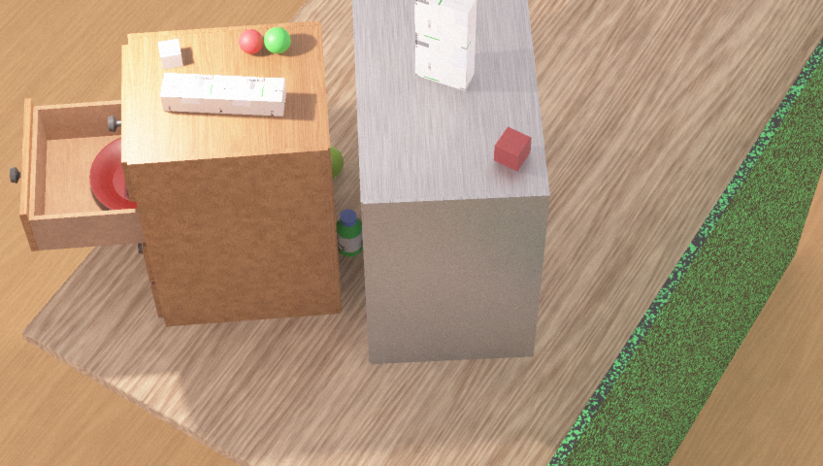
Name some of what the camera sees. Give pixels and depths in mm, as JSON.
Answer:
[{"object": "box", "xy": [223, 94], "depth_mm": 2807}, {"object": "cube", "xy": [512, 149], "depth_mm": 2738}]

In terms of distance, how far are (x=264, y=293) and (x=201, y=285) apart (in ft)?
0.373

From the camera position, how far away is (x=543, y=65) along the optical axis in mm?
3518

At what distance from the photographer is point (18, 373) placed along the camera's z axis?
13.779 ft

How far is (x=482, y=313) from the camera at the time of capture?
302.3cm

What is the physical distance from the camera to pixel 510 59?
9.476 feet

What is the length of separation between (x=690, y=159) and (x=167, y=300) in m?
1.025

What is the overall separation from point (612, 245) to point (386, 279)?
55.3 cm

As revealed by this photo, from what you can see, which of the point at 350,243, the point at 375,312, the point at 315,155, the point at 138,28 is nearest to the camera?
the point at 315,155

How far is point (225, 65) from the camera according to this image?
2.889 m

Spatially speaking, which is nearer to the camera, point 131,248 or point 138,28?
point 131,248

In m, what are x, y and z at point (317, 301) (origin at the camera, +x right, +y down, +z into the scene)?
(-0.166, 0.121, 3.167)

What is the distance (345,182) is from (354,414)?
49.1cm

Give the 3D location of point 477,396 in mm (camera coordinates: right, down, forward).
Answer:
(114, 285, 3114)

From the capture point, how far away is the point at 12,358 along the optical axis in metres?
4.222

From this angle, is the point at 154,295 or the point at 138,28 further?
the point at 138,28

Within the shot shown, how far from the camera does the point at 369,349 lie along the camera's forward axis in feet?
10.208

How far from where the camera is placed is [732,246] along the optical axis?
11.101ft
